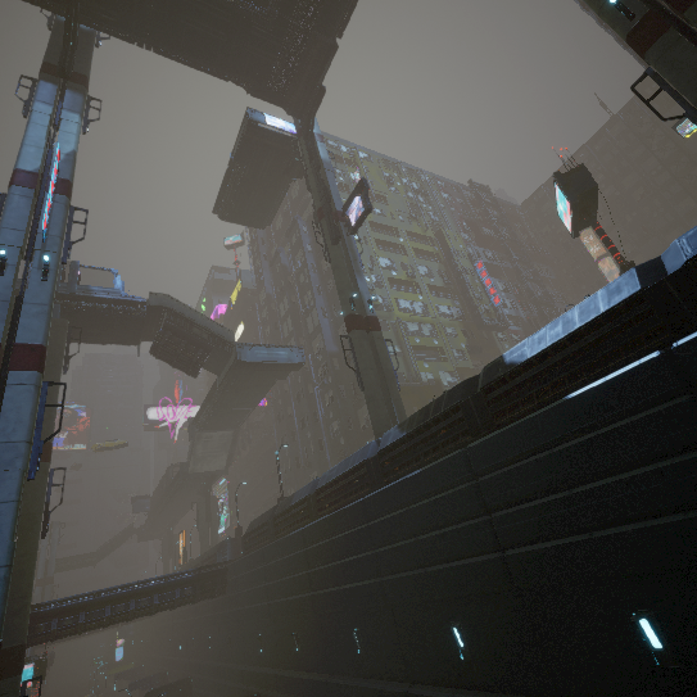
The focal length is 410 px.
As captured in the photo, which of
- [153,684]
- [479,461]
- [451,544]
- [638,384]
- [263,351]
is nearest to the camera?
[638,384]

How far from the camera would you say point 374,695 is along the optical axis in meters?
15.4

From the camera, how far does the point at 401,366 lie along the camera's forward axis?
4024 cm

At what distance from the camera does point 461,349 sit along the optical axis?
4623 centimetres

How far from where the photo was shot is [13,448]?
535 inches

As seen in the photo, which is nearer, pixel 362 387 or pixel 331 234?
pixel 362 387

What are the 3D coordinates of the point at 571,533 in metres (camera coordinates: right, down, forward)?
(5.13, 4.20, 9.50)

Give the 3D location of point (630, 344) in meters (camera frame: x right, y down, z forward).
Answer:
(6.36, -0.11, 9.05)

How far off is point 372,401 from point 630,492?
14034 mm

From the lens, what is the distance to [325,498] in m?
20.6

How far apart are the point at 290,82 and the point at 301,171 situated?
723cm

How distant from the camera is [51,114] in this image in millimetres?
21050

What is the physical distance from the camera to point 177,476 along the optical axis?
2054 inches

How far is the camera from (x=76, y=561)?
2771 inches

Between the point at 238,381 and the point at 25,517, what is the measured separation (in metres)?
18.4

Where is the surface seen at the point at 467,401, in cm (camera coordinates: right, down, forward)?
(372, 160, 1274)

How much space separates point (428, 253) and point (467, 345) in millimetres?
14729

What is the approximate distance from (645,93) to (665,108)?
15.2 ft

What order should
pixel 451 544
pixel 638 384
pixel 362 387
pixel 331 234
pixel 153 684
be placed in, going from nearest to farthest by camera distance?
1. pixel 638 384
2. pixel 451 544
3. pixel 362 387
4. pixel 331 234
5. pixel 153 684

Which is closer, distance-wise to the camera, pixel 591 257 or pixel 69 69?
pixel 69 69

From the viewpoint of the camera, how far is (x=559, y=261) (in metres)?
72.0

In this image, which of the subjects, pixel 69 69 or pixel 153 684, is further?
pixel 153 684

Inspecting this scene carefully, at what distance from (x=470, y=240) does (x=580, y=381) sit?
56.0 meters
